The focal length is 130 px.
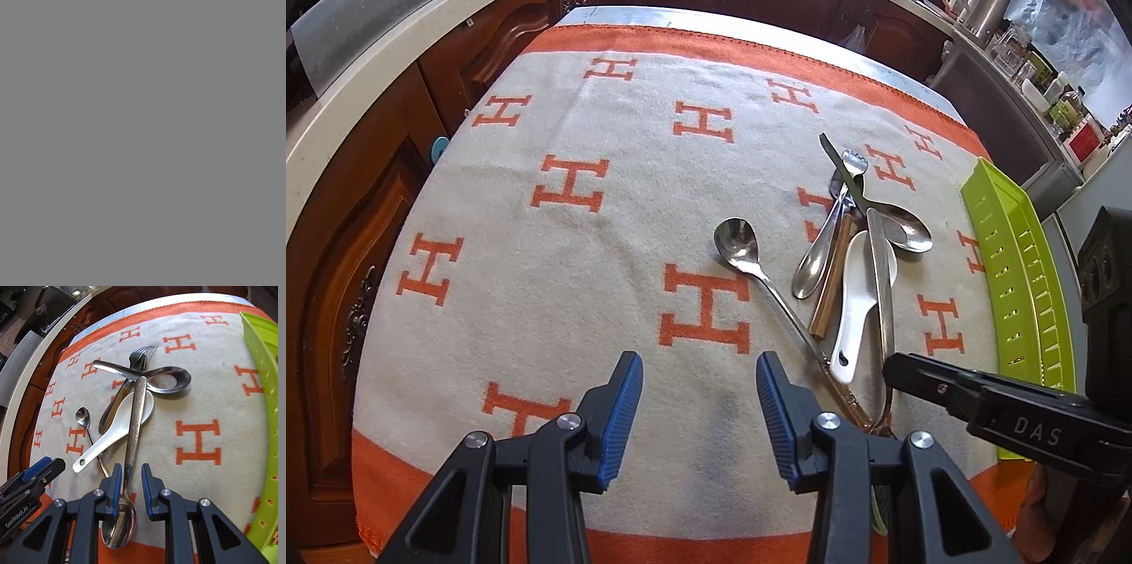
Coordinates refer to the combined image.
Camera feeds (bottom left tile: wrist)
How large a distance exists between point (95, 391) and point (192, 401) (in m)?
0.150

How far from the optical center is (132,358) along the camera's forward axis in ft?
0.554

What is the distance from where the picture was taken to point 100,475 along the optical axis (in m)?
0.152

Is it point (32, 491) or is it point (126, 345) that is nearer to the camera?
point (32, 491)

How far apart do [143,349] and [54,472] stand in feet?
0.670

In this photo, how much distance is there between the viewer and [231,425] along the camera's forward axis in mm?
108

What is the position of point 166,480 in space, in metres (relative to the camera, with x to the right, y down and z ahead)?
(0.028, 0.054, 0.119)

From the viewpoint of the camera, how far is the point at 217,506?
8.9 cm

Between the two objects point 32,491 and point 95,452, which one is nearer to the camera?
point 32,491

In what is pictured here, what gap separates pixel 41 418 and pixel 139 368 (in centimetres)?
29.6

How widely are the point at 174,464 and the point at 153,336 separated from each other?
209 mm

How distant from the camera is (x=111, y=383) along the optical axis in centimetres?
19.3

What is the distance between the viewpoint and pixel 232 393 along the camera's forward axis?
0.115 m

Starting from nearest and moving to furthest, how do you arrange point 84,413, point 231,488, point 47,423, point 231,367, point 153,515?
point 153,515
point 231,488
point 231,367
point 84,413
point 47,423

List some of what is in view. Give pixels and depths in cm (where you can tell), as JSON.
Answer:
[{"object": "fork", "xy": [141, 354], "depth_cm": 16.3}, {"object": "white ceramic spoon", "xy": [114, 429], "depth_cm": 15.1}, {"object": "small teaspoon", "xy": [84, 416], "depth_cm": 18.6}, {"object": "wide steel soup spoon", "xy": [165, 380], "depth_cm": 14.9}, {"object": "long steel spoon", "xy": [135, 423], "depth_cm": 14.3}, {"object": "green tray", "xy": [270, 405]}]

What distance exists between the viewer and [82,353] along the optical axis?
0.287m

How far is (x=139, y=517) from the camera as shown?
115 mm

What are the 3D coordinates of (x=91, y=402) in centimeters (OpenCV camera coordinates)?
(-7.7, -3.7, 20.0)
